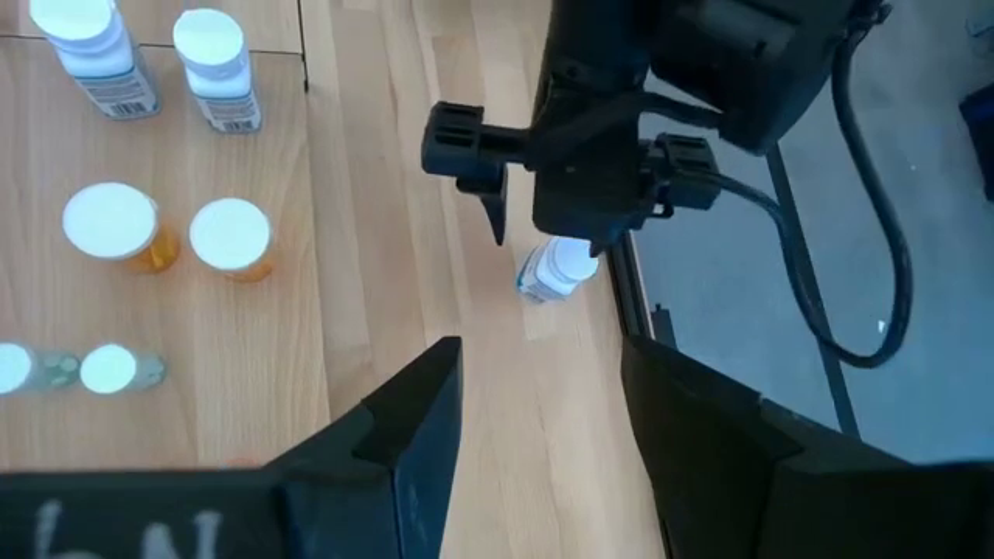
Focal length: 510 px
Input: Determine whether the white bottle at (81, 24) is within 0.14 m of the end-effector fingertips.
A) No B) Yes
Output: A) No
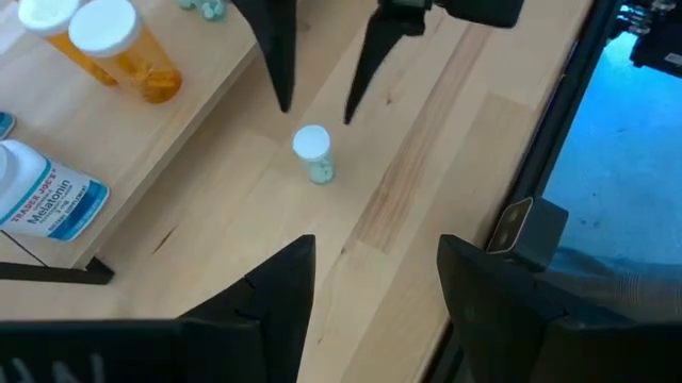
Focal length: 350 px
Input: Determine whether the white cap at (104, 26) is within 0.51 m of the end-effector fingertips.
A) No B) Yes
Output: B) Yes
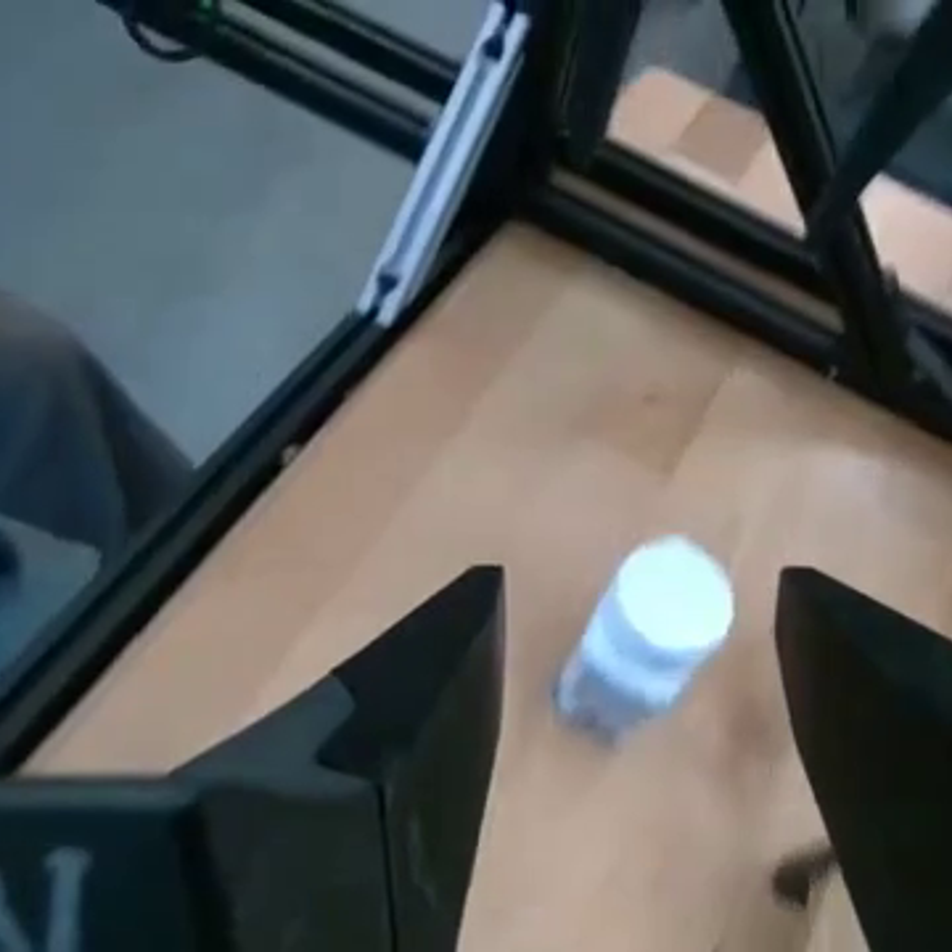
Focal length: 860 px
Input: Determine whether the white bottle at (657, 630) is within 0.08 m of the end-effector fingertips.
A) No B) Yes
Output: A) No
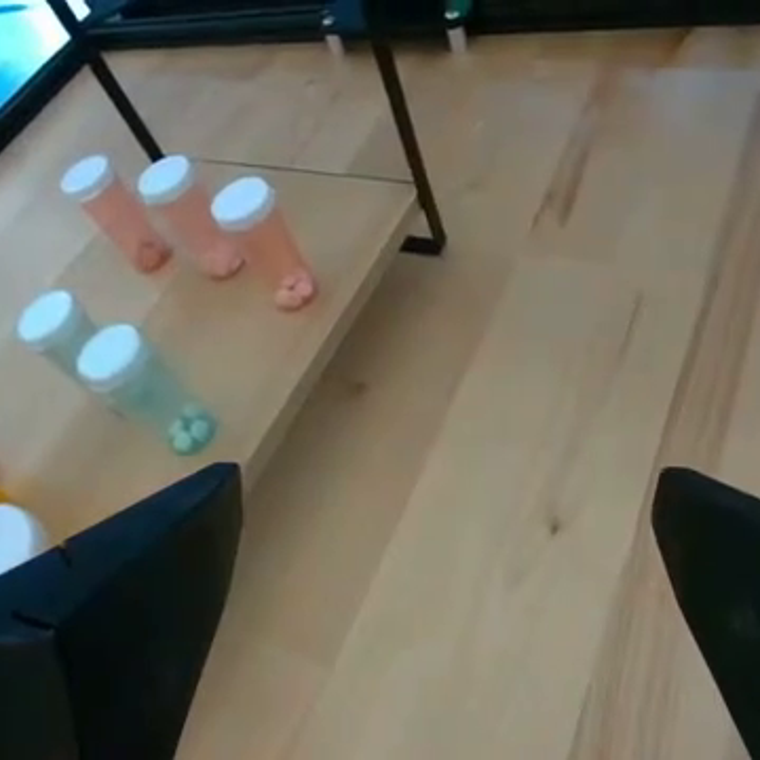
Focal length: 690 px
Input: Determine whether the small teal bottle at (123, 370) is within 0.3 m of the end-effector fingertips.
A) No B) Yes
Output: B) Yes
